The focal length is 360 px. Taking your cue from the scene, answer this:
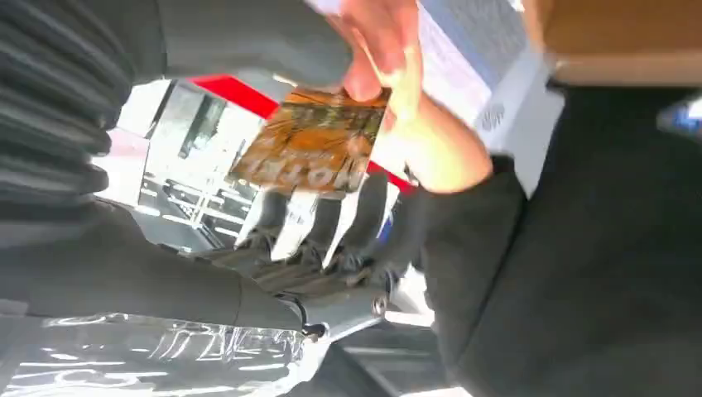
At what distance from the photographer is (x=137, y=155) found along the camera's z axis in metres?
1.01

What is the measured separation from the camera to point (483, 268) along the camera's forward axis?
42.2cm

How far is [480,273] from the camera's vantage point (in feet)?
1.39
